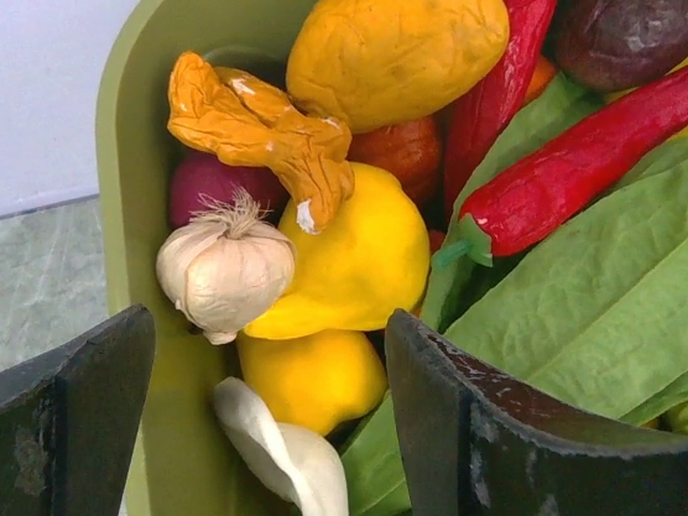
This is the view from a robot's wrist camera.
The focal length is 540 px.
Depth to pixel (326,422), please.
approx. 22.5 centimeters
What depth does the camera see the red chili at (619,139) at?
approx. 21.8 centimeters
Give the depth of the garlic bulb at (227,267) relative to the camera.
approx. 18.5 centimeters
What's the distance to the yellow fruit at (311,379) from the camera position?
approx. 22.9 centimeters
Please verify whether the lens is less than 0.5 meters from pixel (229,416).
yes
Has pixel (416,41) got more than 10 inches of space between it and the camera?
no
